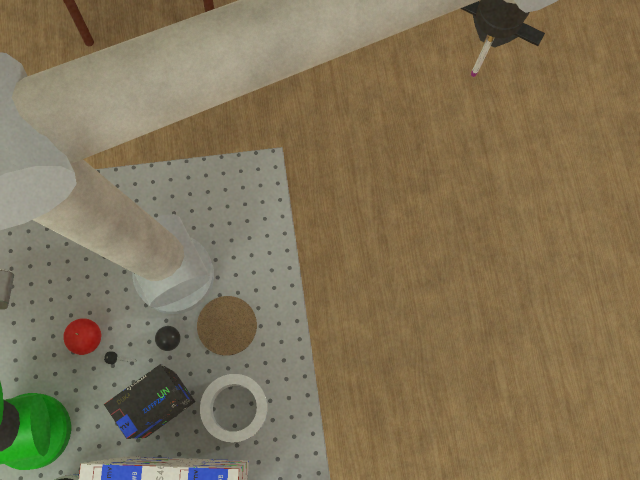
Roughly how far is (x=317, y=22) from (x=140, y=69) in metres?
0.165

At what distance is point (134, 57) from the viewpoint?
617mm

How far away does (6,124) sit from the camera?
1.888 feet

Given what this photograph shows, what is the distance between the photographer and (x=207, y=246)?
130.8 centimetres

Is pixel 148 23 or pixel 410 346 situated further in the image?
pixel 148 23

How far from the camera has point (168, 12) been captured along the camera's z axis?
227.1 centimetres

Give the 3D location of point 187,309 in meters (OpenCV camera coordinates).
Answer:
(-0.229, 0.120, 1.257)

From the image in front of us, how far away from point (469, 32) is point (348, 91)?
1.451 ft

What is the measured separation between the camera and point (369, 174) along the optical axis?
2168mm

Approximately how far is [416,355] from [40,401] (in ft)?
3.815

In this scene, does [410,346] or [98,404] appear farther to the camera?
[410,346]

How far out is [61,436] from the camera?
3.869 feet

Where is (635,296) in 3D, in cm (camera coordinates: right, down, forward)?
(91.6, 16.4, 211.4)

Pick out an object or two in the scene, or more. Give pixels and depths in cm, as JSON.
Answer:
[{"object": "box", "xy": [149, 403], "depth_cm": 107.8}, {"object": "ball", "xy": [167, 338], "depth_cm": 122.1}]

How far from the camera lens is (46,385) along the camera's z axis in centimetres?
123.2

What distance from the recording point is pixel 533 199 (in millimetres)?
2175

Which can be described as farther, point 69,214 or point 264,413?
point 264,413

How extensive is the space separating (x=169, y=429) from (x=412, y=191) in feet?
3.840
